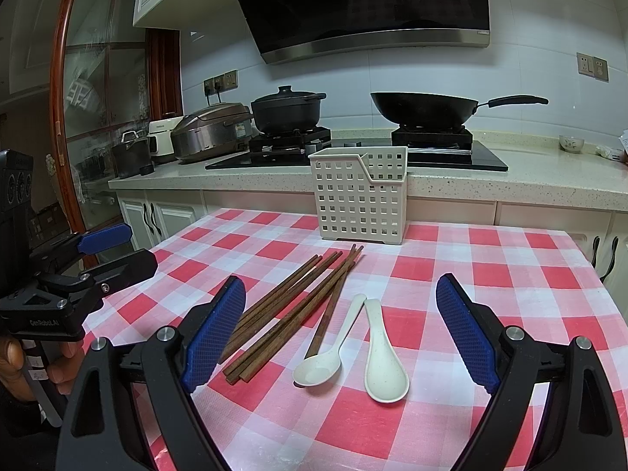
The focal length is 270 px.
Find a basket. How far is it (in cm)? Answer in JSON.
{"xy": [360, 185], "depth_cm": 40.4}
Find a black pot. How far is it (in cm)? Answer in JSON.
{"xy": [286, 110], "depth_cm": 74.6}
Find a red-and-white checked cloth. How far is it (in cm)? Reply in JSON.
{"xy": [274, 430], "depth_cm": 14.8}
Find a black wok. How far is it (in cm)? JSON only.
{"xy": [405, 109], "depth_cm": 60.0}
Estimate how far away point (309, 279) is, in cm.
34.5
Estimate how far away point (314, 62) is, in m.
1.017
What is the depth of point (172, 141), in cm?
91.7
